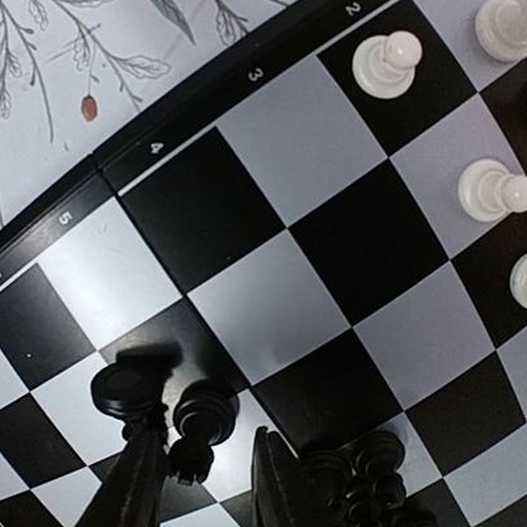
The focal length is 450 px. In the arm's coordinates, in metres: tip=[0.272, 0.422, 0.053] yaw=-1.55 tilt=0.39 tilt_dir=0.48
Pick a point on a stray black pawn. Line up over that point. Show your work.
Stray black pawn: at (203, 414)
Going straight down, the gripper lands at: (215, 418)
Gap right in the image ≈ -0.003 m
Gap up in the image ≈ -0.001 m
Image right, in the arm's axes = (cos(yaw), sin(yaw)) = (cos(-1.55), sin(-1.55)) = (0.021, -1.000)
Image up, in the arm's axes = (-sin(yaw), cos(yaw)) = (1.000, 0.021)
Move = gap right × image right + gap up × image up = -0.003 × (0.021, -1.000) + (-0.001) × (1.000, 0.021) = (-0.001, 0.003) m
New position = tip + move = (0.272, 0.422) + (-0.001, 0.003) = (0.271, 0.425) m
Length of the move = √((-0.001)² + 0.003²) = 0.003 m
Already lined up (within 0.02 m)? 0.003 < 0.02, so yes
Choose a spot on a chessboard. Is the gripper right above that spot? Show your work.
Chessboard: at (270, 237)
Going straight down, the gripper lands at: (215, 418)
Gap right in the image ≈ 0.014 m
Gap up in the image ≈ 0.046 m
Image right, in the arm's axes = (cos(yaw), sin(yaw)) = (cos(-1.55), sin(-1.55)) = (0.021, -1.000)
Image up, in the arm's axes = (-sin(yaw), cos(yaw)) = (1.000, 0.021)
Move = gap right × image right + gap up × image up = 0.014 × (0.021, -1.000) + 0.046 × (1.000, 0.021) = (0.046, -0.013) m
New position = tip + move = (0.272, 0.422) + (0.046, -0.013) = (0.318, 0.409) m
Length of the move = √(0.046² + (-0.013)²) = 0.048 m
Lined up (within 0.02 m)? 0.048 ≥ 0.02, so no
